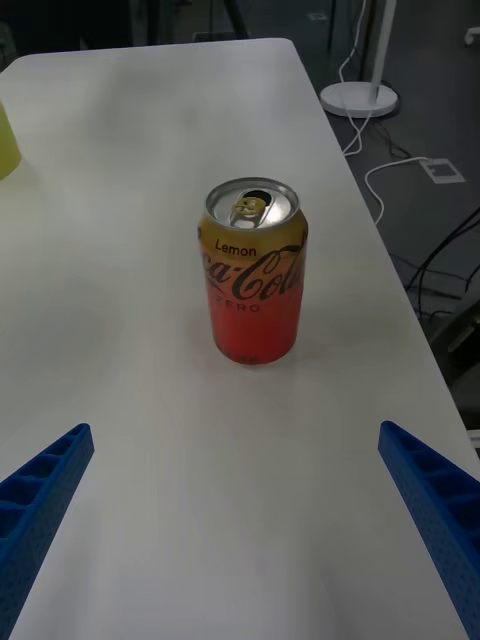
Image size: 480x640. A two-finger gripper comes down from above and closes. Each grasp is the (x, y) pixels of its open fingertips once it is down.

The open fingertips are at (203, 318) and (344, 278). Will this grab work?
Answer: No

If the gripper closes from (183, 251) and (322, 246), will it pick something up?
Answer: Yes

